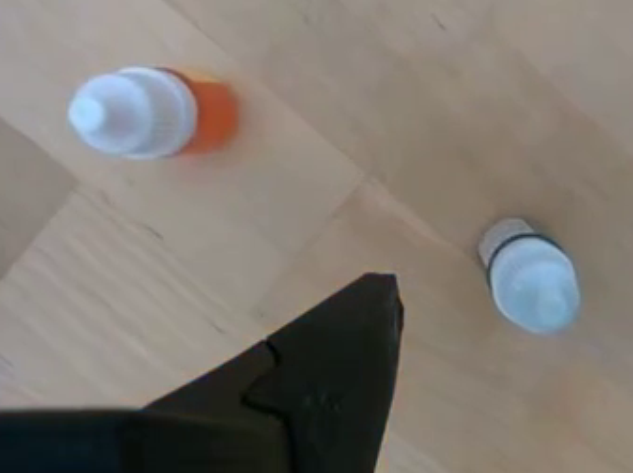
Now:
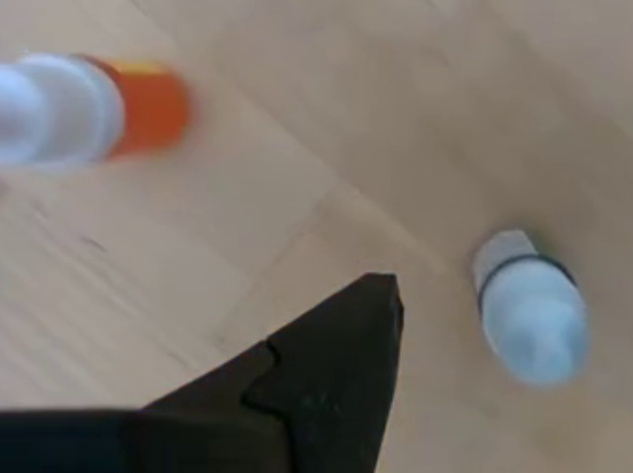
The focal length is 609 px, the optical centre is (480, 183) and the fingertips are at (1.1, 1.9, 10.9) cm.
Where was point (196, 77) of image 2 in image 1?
[246, 88]
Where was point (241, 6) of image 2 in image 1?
[286, 29]
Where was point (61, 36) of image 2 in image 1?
[132, 54]
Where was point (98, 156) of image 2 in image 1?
[172, 153]
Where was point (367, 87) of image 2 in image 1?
[390, 96]
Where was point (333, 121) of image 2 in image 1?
[361, 124]
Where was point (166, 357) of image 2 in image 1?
[213, 331]
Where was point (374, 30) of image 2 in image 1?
[398, 49]
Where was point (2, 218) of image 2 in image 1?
[73, 208]
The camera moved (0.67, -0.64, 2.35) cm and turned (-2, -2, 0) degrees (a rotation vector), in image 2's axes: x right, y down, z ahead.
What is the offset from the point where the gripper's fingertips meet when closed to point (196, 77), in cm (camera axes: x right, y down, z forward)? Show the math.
In image 1: (246, 88)
Lens distortion: small
Without the rotation = (246, 88) rotated by (2, 2, 0) degrees = (269, 67)
Shift in x = 269 − 196 = 73 px
Pixels from centre = 269 − 480 = -211 px
Depth = (focal length × move right − pixels from centre × move ahead) ÷ shift = (609 × 0.67 − (-211) × 2.35) ÷ 73 = (408.03 − (-495.85)) ÷ 73 = 903.88 ÷ 73 = 12.4 cm
Right of the camera = (x − centre x) × depth ÷ focal length = (196 − 480) × 12.4 ÷ 609 = -5.8 cm
Down from the camera = (y − centre y) × depth ÷ focal length = (77 − 183) × 12.4 ÷ 609 = -2.2 cm
Offset = (right, down, depth) − fingertips = (-5.8, -2.2, 12.4) − (1.1, 1.9, 10.9) = (-6.9, -4.1, 1.5) cm
Between the fingers? no
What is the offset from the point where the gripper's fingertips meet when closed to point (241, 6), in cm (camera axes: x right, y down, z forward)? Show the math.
In image 1: (286, 29)
Lens distortion: small
Without the rotation = (286, 29) rotated by (2, 2, 0) degrees = (307, 8)
Shift in x = 307 − 241 = 66 px
Pixels from centre = 307 − 480 = -173 px
Depth = (focal length × move right − pixels from centre × move ahead) ÷ shift = (609 × 0.67 − (-173) × 2.35) ÷ 66 = (408.03 − (-406.55)) ÷ 66 = 814.58 ÷ 66 = 12.3 cm
Right of the camera = (x − centre x) × depth ÷ focal length = (241 − 480) × 12.3 ÷ 609 = -4.8 cm
Down from the camera = (y − centre y) × depth ÷ focal length = (6 − 183) × 12.3 ÷ 609 = -3.6 cm
Offset = (right, down, depth) − fingertips = (-4.8, -3.6, 12.3) − (1.1, 1.9, 10.9) = (-5.9, -5.5, 1.4) cm
Between the fingers? no
